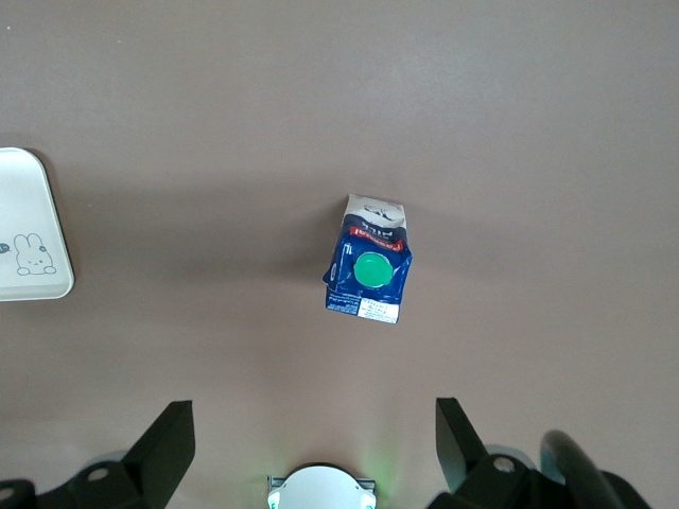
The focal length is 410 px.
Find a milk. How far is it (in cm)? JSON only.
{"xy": [368, 270], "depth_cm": 37.9}
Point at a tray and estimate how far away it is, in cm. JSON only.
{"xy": [32, 234], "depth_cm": 58.8}
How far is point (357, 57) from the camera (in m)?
0.510
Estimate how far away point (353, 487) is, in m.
0.691
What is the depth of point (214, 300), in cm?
61.7
